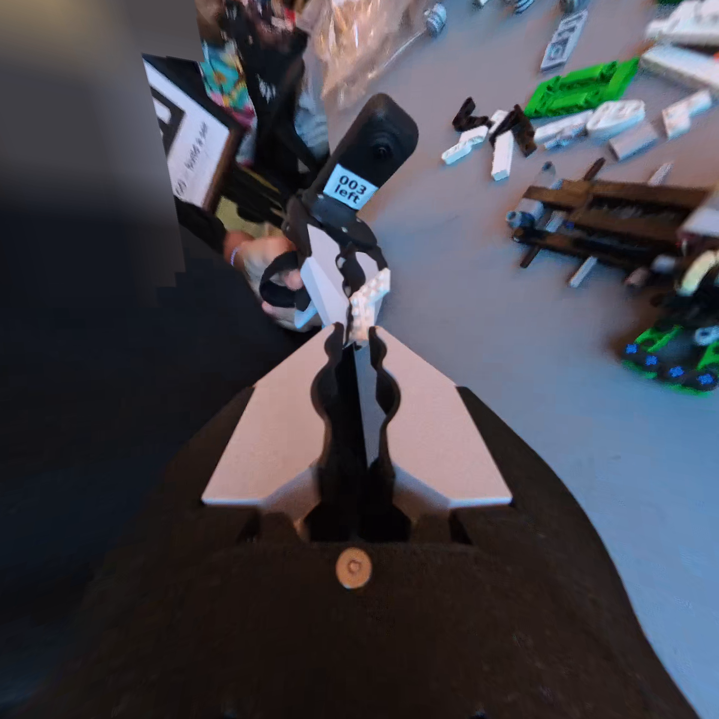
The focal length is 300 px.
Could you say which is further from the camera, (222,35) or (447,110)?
(222,35)

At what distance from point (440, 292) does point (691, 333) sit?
0.140m

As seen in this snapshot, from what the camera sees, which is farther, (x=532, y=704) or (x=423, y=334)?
(x=423, y=334)

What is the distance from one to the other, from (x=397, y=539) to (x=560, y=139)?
287 mm

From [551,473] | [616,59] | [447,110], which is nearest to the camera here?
[551,473]

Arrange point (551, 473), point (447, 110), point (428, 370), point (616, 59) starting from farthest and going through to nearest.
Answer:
point (447, 110), point (616, 59), point (428, 370), point (551, 473)

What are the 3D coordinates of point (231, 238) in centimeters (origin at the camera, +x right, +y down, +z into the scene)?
(-16.8, -15.9, 39.7)

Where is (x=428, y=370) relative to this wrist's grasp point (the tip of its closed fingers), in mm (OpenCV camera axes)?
(24, 19, -50)

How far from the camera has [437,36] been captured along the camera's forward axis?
0.320 metres

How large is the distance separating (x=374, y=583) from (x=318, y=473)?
0.027 metres

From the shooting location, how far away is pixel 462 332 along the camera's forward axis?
21.6 cm

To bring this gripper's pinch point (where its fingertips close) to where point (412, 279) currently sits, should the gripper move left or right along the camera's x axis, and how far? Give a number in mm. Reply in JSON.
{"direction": "right", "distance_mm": 47}

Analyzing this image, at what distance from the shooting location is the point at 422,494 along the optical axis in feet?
0.216

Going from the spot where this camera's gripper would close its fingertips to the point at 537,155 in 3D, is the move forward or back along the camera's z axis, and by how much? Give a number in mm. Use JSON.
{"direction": "forward", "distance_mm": 56}

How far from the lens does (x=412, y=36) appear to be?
33.9cm

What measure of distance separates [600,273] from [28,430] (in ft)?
0.944

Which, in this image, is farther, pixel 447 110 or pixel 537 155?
pixel 447 110

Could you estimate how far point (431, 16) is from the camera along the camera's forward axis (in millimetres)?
306

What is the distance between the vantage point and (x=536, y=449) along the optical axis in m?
0.166

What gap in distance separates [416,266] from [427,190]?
7.6 cm

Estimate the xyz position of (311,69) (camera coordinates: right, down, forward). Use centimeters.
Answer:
(-12.7, -76.0, 78.9)

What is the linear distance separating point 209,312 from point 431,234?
0.640 feet

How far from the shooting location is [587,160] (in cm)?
18.4

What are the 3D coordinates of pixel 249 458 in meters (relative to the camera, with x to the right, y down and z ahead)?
(-0.026, 0.024, 0.072)

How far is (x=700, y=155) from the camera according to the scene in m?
0.147

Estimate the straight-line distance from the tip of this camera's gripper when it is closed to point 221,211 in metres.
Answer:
1.313

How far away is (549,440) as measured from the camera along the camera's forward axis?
0.533 ft
